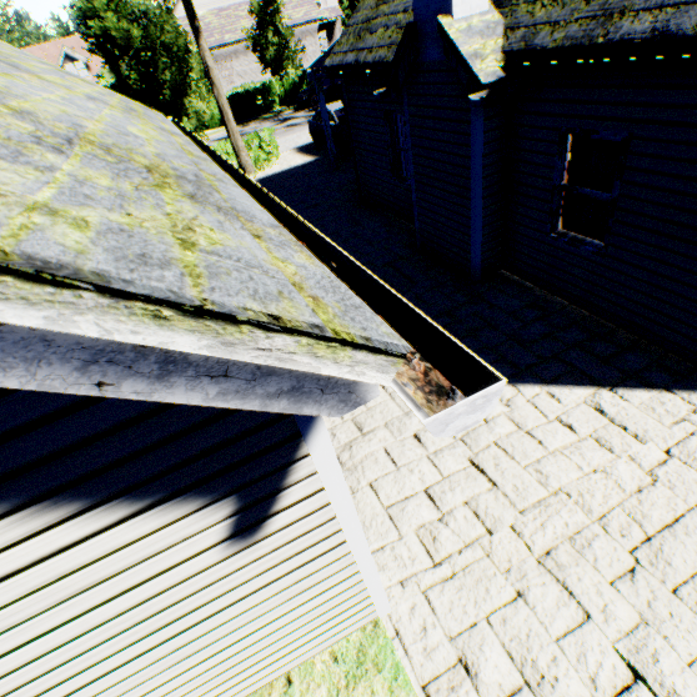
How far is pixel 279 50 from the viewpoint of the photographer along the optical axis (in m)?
27.8

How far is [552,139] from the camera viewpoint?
574 cm

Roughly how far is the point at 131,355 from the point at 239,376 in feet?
0.87

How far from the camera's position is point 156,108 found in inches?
744

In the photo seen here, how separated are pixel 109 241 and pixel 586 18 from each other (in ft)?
20.2

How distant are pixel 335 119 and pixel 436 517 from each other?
55.6ft

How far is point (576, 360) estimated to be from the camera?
5663 millimetres

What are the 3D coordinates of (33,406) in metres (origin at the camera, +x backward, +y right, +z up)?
(-1.39, -1.13, -0.21)

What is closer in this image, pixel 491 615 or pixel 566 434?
pixel 491 615

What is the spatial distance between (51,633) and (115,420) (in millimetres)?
1424

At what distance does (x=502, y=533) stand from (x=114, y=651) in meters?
3.43

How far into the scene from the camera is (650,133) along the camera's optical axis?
461 cm

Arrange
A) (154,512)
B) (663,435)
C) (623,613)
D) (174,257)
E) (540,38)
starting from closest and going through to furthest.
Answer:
1. (174,257)
2. (154,512)
3. (623,613)
4. (663,435)
5. (540,38)

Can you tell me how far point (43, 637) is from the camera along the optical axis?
1.99 m

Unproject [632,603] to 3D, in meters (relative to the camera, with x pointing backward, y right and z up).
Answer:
(-3.40, 2.41, -2.18)

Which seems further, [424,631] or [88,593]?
[424,631]

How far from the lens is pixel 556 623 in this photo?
3384 mm

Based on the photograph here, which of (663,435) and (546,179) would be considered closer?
(663,435)

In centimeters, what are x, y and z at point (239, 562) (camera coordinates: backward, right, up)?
(-236, -66, -129)

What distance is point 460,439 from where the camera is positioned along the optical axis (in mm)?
5017

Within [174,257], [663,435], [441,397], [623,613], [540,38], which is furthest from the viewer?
[540,38]

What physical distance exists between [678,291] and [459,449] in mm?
3309

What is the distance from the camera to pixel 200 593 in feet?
7.73
